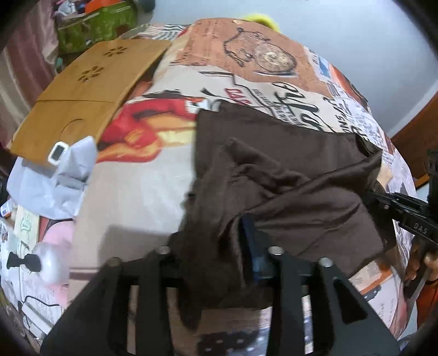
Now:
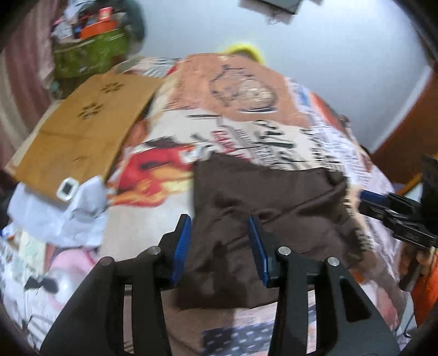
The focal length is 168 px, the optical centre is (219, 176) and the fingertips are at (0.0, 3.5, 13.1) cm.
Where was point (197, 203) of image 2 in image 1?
[200, 160]
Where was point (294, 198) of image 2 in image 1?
[323, 164]
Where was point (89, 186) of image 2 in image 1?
[79, 148]
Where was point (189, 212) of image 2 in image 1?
[188, 171]
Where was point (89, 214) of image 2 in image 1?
[80, 179]
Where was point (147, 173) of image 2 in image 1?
[141, 122]
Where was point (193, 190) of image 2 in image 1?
[195, 143]
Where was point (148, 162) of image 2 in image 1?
[144, 111]
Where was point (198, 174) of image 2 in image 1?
[202, 125]
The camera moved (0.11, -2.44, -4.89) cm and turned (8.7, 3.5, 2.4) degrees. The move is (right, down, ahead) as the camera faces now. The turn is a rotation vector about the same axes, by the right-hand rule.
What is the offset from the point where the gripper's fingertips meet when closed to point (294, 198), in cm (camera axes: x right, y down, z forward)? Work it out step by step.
In image 1: (323, 164)
Lens distortion: too large to triangulate
Depth ~ 20.5 cm
Right of the camera ~ 9.9 cm
Down from the camera ~ 3.0 cm
From the fingertips = (right, down, depth) - fingertips = (9.9, 3.0, 20.5) - (0.0, 3.5, 13.1) = (9.9, -0.5, 7.4) cm
Between the fingers? no
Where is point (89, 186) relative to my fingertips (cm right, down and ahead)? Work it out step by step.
In image 1: (79, 148)
Lens distortion: too large to triangulate
Depth ~ 22.5 cm
Right of the camera ~ -22.6 cm
Down from the camera ~ 1.8 cm
From the fingertips = (right, down, depth) - fingertips = (-22.6, 1.8, 22.5) - (0.0, 3.5, 13.1) = (-22.6, -1.7, 9.4) cm
Between the fingers? no
